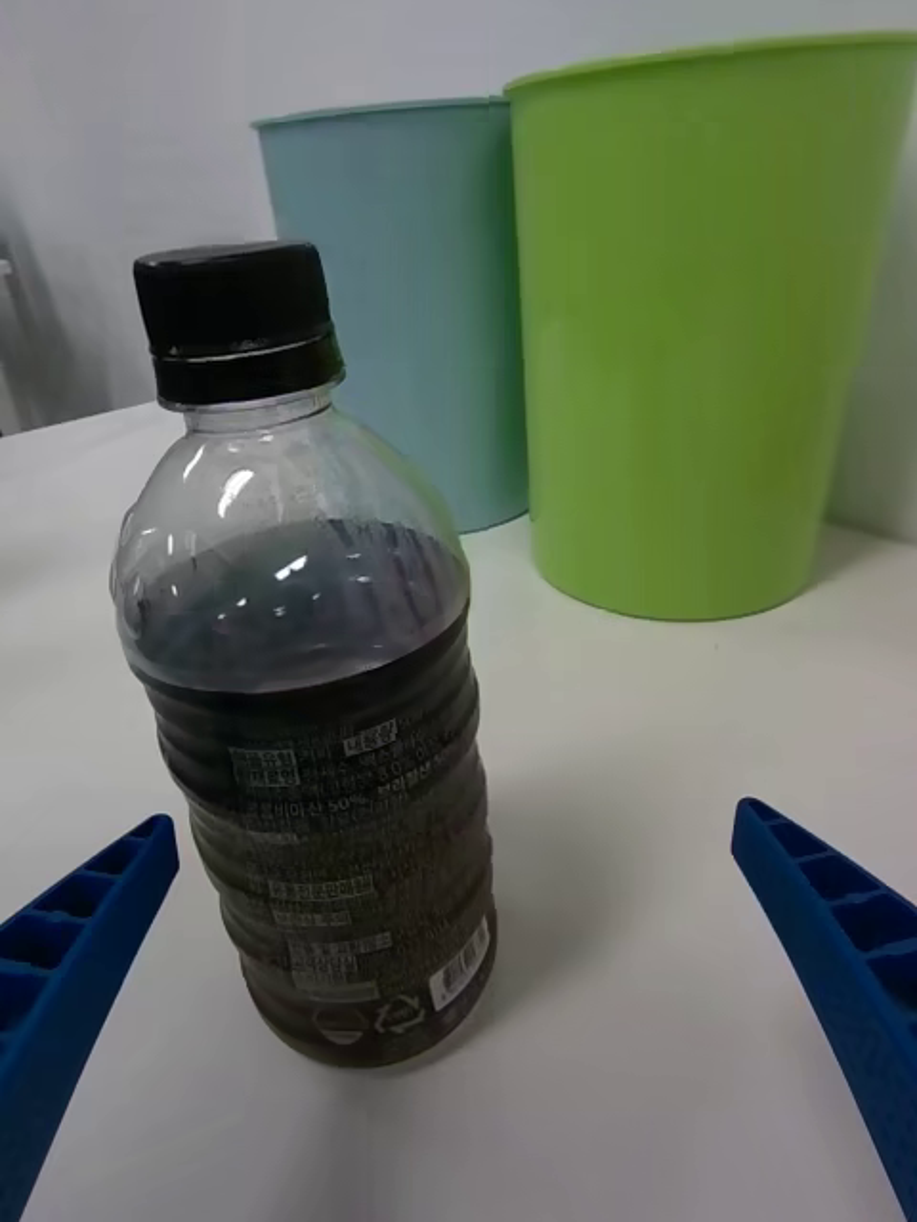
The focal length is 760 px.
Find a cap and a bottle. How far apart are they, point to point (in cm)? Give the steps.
Cap: pixel (253, 319), depth ≈ 11.4 cm
Bottle: pixel (297, 625), depth ≈ 12.3 cm
Difference across the image ≈ 4.7 cm
Depth difference = 12.3 − 11.4 = 0.9 cm
Total distance = √(difference across the image² + depth difference²) = √(4.7² + 0.9²) = 4.8 cm
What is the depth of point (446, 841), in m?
0.159
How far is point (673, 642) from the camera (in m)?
0.344
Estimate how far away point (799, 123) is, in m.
0.251
